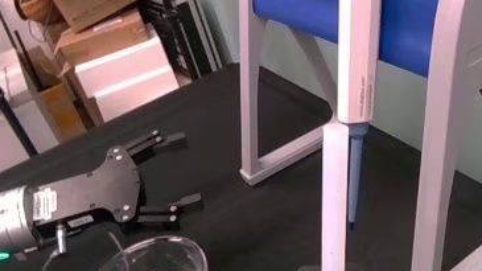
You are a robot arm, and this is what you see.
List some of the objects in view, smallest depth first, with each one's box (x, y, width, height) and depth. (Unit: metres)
1. white box: [74, 37, 98, 61], 1.740 m
2. cardboard box: [55, 8, 93, 58], 1.759 m
3. white box: [94, 65, 86, 57], 1.795 m
4. cardboard box: [38, 82, 48, 59], 2.169 m

